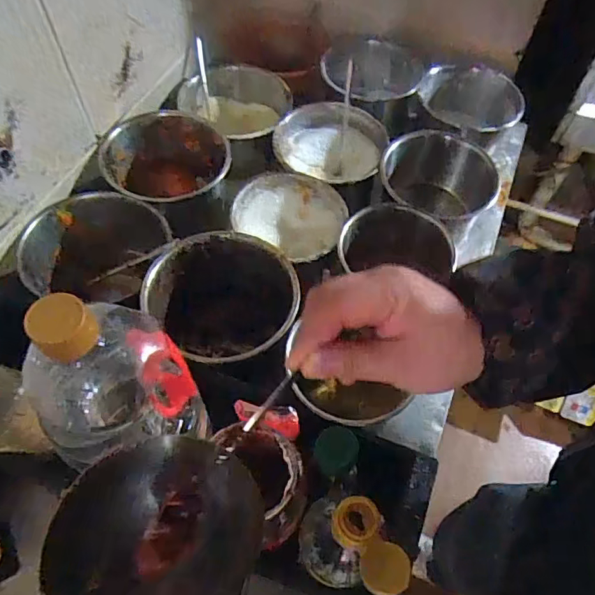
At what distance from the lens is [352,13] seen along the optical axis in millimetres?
1049

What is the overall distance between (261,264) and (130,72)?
0.29 metres

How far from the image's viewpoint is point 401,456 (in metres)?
0.45

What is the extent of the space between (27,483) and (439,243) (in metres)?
0.60

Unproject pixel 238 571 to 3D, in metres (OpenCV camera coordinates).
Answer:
(-0.037, 0.174, 0.311)

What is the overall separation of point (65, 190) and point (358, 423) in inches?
16.68

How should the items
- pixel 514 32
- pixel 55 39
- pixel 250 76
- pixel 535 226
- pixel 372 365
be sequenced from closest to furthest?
pixel 372 365, pixel 55 39, pixel 250 76, pixel 514 32, pixel 535 226

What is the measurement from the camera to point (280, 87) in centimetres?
77.4

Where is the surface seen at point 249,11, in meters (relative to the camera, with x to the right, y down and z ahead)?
(-0.092, -0.560, 1.008)

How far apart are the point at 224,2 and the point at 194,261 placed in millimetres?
659

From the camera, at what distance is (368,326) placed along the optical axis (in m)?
0.29

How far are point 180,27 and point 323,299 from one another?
1.926ft

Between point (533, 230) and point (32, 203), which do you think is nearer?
point (32, 203)

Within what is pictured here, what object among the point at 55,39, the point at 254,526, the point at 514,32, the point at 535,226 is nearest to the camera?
the point at 254,526

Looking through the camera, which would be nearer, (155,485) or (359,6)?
(155,485)

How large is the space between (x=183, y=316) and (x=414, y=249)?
362 mm

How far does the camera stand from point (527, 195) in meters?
1.48

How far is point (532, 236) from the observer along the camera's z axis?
167.9cm

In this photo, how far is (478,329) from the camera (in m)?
0.29

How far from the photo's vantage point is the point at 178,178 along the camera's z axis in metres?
0.71

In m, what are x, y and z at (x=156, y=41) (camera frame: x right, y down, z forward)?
(-0.181, -0.330, 0.669)

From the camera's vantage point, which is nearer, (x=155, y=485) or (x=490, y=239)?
(x=155, y=485)

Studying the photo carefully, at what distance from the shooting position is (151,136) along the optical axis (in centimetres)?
68.1
